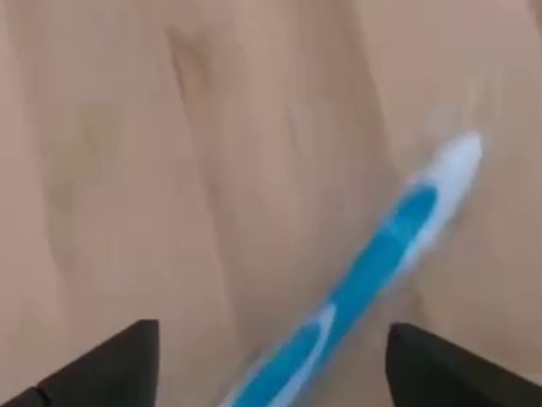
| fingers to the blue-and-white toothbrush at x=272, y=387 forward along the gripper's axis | 0.01 meters |
